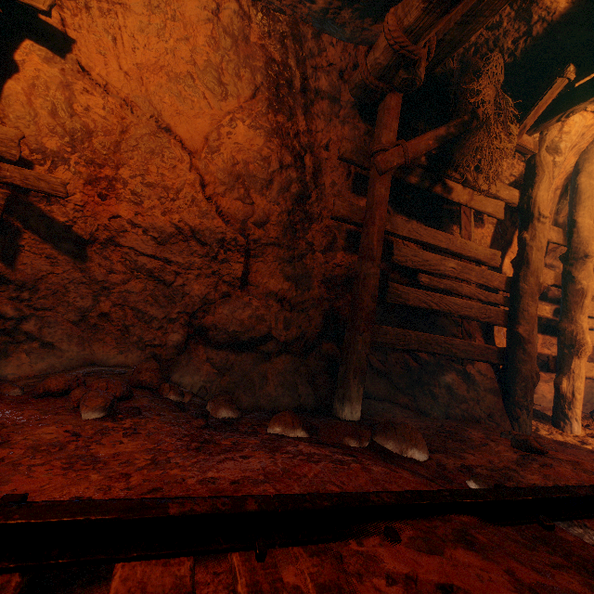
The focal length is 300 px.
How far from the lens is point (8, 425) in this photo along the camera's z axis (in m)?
1.72

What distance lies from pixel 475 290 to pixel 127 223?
434cm

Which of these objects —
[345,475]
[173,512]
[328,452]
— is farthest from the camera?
[328,452]

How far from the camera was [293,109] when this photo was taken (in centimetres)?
364

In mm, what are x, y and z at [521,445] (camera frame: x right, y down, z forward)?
(2003, 1323, 2654)

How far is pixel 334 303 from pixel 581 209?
13.9ft

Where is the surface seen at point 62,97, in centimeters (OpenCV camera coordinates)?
(-216, -183, 273)

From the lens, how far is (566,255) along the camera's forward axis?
4.68 metres

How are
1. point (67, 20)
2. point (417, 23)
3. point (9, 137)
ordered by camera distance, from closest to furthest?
1. point (9, 137)
2. point (417, 23)
3. point (67, 20)

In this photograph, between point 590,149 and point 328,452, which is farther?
point 590,149

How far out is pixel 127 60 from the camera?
3.14 meters

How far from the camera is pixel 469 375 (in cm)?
400

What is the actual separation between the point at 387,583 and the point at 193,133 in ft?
12.6

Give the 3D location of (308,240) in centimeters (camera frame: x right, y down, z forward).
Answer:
(14, -69, 367)

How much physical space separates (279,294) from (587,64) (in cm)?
434

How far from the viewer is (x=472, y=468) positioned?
2430mm

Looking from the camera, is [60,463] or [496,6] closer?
[60,463]

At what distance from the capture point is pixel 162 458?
1560mm

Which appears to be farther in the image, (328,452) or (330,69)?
(330,69)

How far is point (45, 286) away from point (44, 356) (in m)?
0.66

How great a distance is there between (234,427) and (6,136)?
2.92 m

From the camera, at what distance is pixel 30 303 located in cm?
269

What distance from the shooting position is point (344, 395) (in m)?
3.10
